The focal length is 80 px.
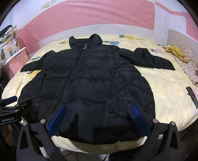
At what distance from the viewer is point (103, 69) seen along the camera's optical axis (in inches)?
10.46

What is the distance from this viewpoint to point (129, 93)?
19.0 centimetres

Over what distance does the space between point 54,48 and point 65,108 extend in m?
0.851

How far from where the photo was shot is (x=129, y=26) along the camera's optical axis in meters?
0.660

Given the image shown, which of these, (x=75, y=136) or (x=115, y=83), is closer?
(x=75, y=136)

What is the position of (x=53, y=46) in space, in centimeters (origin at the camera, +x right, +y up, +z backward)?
(-53.2, 46.0, -74.7)

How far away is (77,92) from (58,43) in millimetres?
922

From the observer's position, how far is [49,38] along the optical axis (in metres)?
0.813

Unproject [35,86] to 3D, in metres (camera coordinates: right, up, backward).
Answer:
(-0.227, -0.011, -0.218)

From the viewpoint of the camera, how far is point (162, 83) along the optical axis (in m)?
0.248

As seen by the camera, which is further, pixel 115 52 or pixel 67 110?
pixel 115 52

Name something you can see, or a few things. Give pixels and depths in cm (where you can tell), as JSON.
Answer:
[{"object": "mustard garment", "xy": [175, 52]}, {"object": "dark flat remote", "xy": [191, 96]}, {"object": "black quilted hooded jacket", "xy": [89, 84], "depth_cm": 21.5}, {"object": "floral cloth", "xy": [189, 67]}, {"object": "pale yellow pineapple-print cover", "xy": [167, 86]}]

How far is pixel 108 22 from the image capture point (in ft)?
2.179

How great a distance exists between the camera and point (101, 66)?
0.289 metres

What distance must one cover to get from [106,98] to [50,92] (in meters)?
0.163

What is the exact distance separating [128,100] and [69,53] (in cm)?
34.6

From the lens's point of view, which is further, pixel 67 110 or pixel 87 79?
pixel 87 79

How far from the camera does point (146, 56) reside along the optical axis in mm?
342
